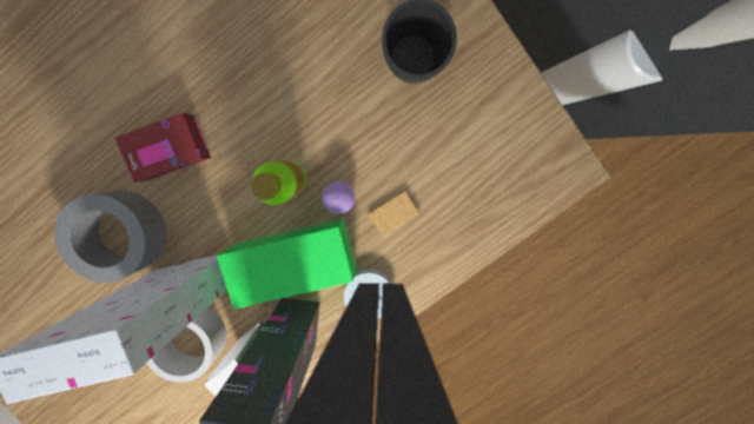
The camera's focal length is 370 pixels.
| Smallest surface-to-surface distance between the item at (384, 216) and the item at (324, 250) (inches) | 1.4 inches |
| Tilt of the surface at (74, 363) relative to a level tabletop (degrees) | 0 deg |
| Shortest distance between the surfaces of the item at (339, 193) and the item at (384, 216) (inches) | 1.0 inches |
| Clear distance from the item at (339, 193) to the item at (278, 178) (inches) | 1.1 inches |
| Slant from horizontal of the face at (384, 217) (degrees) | 0 deg |
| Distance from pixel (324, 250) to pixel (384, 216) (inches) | 3.8 inches |
